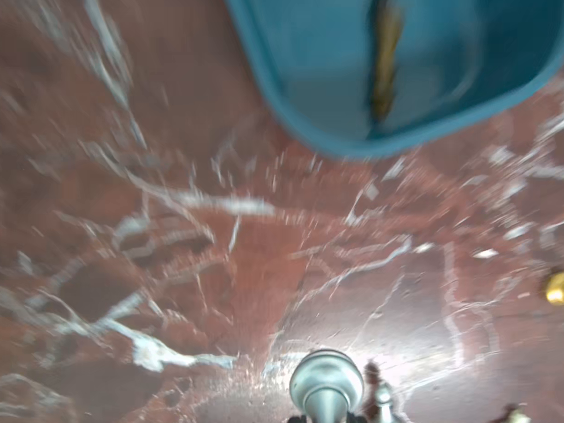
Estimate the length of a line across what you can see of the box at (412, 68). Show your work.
Physical size ≈ 14.9 cm
Edges: (251, 68), (559, 68)
Size in pixels = 559 − 251 = 308 px
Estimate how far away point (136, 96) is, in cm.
18.7
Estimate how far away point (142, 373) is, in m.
0.211
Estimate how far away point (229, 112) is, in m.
0.195
